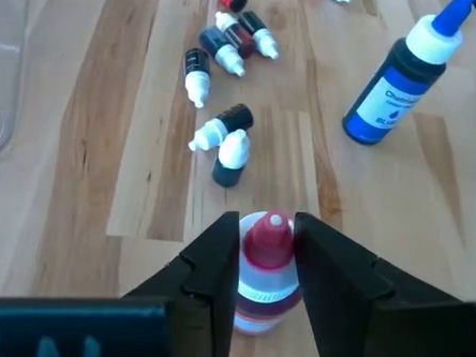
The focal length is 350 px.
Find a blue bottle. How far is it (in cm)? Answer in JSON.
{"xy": [399, 76], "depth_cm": 21.5}
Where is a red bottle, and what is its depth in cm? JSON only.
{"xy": [264, 255], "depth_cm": 10.3}
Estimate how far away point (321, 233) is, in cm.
8.9
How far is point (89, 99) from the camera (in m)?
0.246
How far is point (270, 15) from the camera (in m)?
0.333
